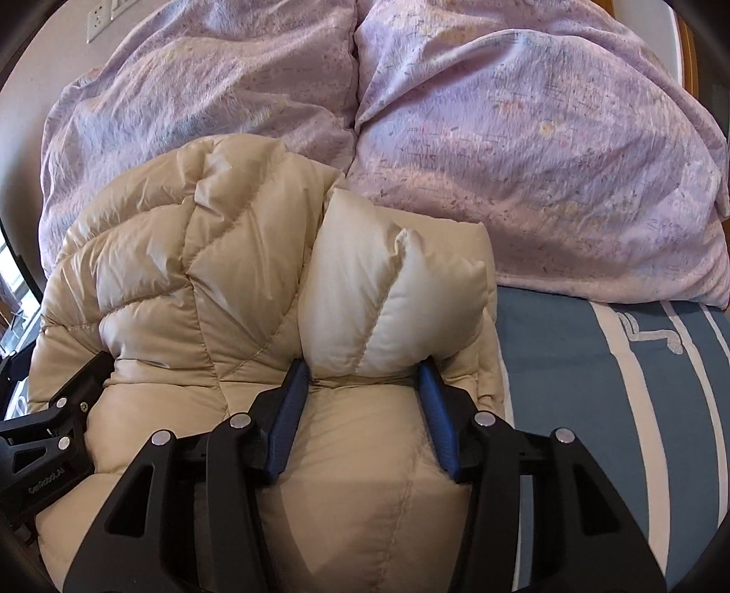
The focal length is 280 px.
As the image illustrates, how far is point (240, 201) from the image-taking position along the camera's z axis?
101mm

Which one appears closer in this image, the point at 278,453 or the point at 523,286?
the point at 278,453

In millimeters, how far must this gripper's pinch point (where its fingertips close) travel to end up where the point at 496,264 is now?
143

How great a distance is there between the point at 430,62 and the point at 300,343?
19.7 centimetres

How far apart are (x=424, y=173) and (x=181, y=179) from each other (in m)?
0.16

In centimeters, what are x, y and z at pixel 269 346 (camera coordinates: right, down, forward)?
(-3.8, 2.0, 10.8)

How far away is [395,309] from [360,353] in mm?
22

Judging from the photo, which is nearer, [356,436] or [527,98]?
[356,436]

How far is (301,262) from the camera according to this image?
108 mm

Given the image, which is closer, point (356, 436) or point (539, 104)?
point (356, 436)

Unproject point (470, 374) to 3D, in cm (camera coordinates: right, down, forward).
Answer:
(4.4, 3.3, 10.9)

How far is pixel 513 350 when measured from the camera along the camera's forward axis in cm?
16.5

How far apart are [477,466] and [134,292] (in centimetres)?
13.7

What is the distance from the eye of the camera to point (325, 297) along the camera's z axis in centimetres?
10.0

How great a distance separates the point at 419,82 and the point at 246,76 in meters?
0.14

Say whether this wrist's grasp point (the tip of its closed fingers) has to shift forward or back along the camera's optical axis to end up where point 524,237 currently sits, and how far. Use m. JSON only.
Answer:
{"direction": "forward", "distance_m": 0.052}

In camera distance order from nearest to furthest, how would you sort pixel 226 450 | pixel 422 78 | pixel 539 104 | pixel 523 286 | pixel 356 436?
1. pixel 226 450
2. pixel 356 436
3. pixel 539 104
4. pixel 422 78
5. pixel 523 286

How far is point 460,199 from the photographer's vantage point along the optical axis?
18.8 cm

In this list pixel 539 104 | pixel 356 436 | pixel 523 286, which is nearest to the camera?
pixel 356 436

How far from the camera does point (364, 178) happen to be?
0.21 metres

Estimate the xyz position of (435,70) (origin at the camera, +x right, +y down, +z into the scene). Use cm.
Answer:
(5.0, -15.9, 14.6)

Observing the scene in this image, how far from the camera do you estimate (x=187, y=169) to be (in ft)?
0.33

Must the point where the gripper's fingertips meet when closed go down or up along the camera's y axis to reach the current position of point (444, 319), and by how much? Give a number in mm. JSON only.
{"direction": "up", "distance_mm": 29}

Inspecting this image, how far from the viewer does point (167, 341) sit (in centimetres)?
9.5

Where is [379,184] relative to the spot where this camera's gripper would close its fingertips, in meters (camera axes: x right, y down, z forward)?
(0.010, -0.124, 0.078)

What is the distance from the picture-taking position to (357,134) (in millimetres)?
224

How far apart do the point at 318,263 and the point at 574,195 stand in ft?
0.63
